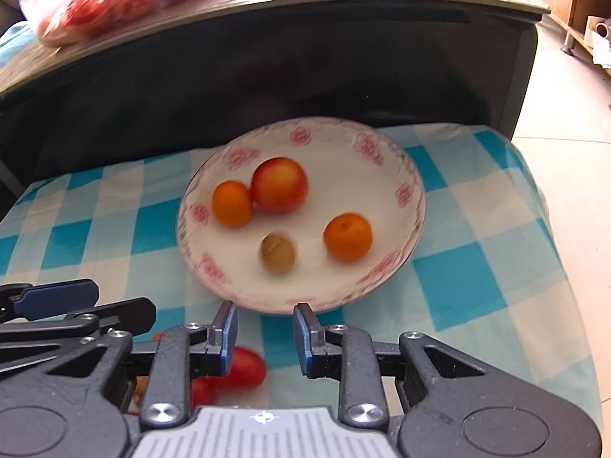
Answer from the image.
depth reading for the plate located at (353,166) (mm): 279
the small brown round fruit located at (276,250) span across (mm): 26
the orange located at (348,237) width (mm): 32
